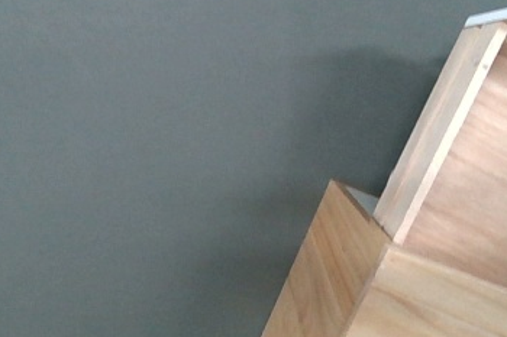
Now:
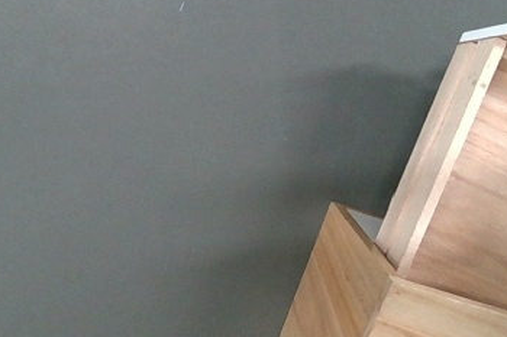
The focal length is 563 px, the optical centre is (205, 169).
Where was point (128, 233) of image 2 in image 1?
[131, 200]
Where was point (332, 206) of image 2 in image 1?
[331, 183]
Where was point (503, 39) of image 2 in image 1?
[506, 23]
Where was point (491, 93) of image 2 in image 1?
[492, 76]
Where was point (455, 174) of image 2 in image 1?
[452, 153]
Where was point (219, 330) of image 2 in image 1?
[214, 300]
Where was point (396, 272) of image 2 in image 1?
[391, 241]
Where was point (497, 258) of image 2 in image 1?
[488, 237]
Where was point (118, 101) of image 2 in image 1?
[128, 70]
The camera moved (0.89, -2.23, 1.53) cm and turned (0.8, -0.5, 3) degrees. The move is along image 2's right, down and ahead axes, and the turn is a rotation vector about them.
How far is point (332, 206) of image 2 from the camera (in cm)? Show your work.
In image 1: (331, 183)
Lens distortion: small
Corrected for the turn = (331, 183) rotated by (-0.8, 0.5, -3) degrees = (337, 184)
Disparity in y = 184 − 206 = -22 px
Pixels from centre = 184 − 169 = 15 px
Depth = (focal length × move down − pixels from centre × move ahead) / disparity = (563 × (-2.23) − 15 × 1.53) / (-22) = (-1255.49 − 22.95) / (-22) = -1278.44 / (-22) = 58.1 cm
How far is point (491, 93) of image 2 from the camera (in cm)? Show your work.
In image 1: (492, 76)
Lens distortion: small
Corrected for the turn = (492, 76) rotated by (-0.8, 0.5, -3) degrees = (492, 69)
Disparity in y = 69 − 93 = -24 px
Pixels from centre = 69 − 169 = -100 px
Depth = (focal length × move down − pixels from centre × move ahead) / disparity = (563 × (-2.23) − (-100) × 1.53) / (-24) = (-1255.49 − (-153)) / (-24) = -1102.49 / (-24) = 45.9 cm
